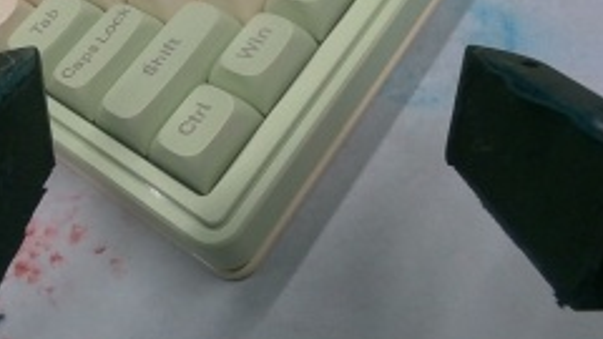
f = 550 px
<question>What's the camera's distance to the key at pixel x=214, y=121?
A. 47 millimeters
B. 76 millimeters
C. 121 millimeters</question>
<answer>C. 121 millimeters</answer>
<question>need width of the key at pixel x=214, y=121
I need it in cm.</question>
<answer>1.7 centimeters</answer>
